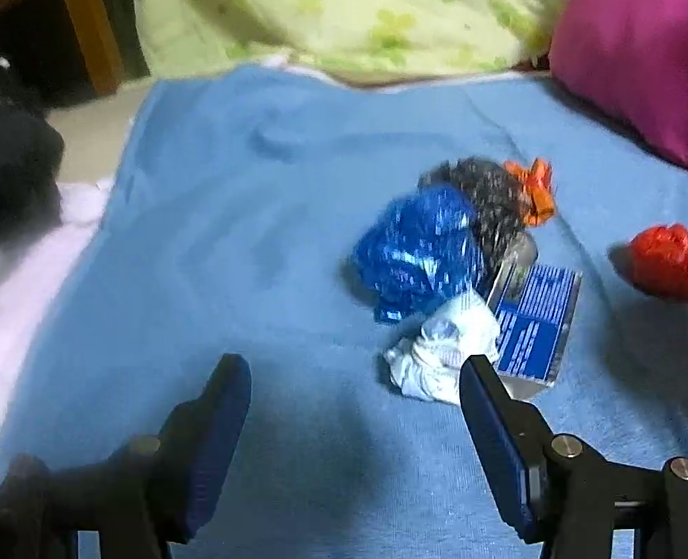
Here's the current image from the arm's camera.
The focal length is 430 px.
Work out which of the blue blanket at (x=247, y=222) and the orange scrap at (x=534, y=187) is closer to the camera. The orange scrap
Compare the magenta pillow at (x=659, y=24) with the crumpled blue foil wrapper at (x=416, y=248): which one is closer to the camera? The crumpled blue foil wrapper
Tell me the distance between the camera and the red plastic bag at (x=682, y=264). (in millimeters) 241 millimeters
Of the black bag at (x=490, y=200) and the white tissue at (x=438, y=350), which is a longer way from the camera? The black bag
